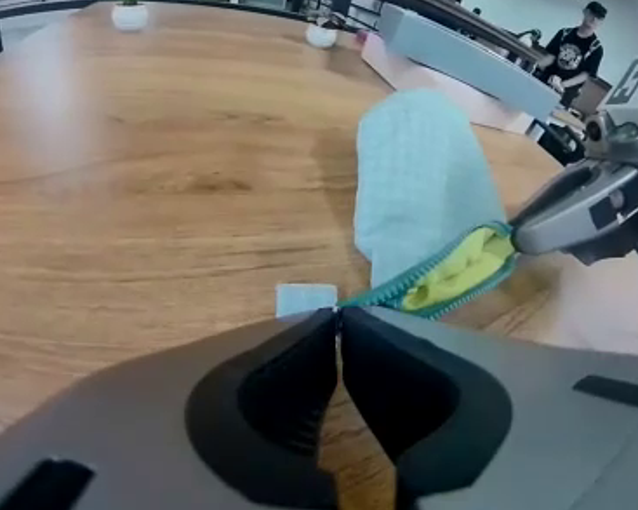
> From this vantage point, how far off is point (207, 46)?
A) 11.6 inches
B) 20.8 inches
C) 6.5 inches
A
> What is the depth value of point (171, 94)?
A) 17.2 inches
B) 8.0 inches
B
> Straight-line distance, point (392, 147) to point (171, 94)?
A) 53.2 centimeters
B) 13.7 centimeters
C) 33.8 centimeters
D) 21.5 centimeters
D
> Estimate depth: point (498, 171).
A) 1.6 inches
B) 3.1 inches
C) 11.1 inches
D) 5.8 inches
C
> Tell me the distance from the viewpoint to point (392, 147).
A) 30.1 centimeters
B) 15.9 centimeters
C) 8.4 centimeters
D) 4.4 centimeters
B
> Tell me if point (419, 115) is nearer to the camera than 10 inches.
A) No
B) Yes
B
